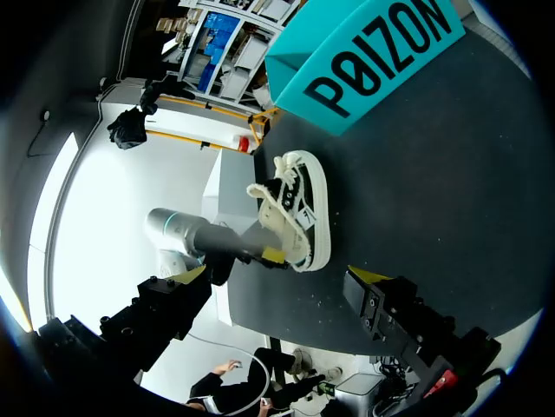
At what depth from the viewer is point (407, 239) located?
0.201m

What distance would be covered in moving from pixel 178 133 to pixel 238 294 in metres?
2.209

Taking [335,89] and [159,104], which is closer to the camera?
[335,89]

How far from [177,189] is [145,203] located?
1.235 feet

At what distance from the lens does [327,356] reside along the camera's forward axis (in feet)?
3.188

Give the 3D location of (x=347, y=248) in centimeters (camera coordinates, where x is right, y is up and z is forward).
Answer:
(11.8, -7.3, 29.0)

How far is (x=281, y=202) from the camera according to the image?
1.023 feet

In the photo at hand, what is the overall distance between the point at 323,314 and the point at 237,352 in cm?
165.2

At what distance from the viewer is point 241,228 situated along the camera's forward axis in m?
0.663

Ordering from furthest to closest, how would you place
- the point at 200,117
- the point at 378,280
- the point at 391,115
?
the point at 200,117 → the point at 391,115 → the point at 378,280

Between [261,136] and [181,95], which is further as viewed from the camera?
[261,136]

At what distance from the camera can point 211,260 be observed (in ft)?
1.058

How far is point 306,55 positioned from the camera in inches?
15.08

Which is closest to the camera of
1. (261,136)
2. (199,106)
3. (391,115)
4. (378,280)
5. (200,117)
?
(378,280)

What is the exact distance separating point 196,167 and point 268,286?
5.757ft

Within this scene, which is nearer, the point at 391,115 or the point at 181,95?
the point at 391,115

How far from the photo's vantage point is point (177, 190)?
5.482 feet

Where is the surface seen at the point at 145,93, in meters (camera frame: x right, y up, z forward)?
(-1.419, 1.199, 1.285)

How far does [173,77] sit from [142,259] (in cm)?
241.8

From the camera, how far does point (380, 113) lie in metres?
0.256

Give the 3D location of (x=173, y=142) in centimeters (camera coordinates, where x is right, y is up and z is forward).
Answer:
(-121.9, 73.5, 180.4)

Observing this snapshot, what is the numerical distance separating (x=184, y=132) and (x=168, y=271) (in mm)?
2253

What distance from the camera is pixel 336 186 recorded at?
1.100 ft
